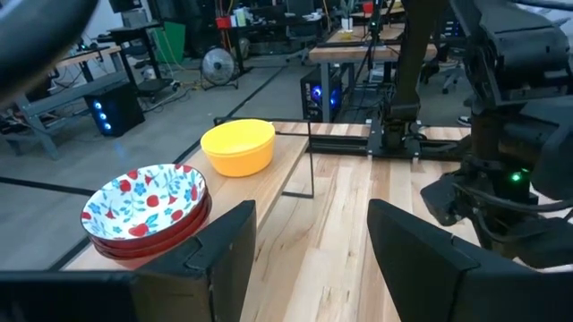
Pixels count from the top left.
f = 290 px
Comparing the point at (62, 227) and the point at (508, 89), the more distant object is the point at (62, 227).
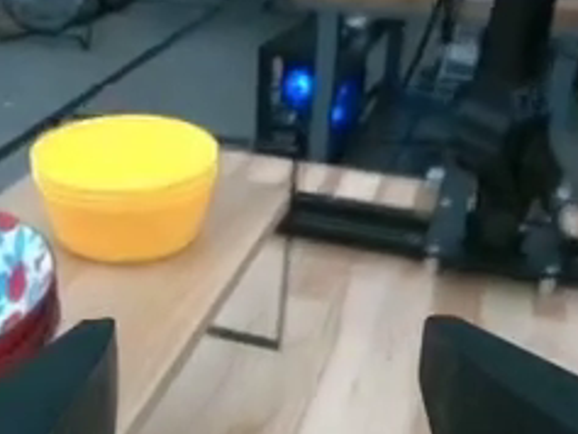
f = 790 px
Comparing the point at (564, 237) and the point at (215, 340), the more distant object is the point at (564, 237).
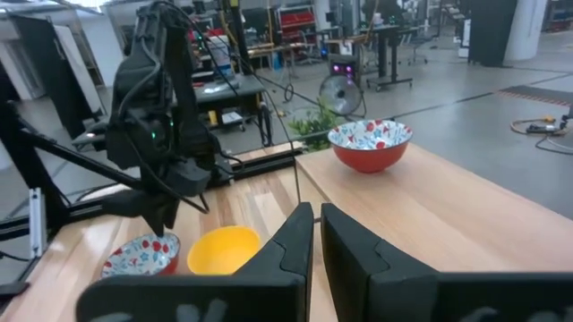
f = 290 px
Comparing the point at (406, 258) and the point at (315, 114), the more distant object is the point at (315, 114).
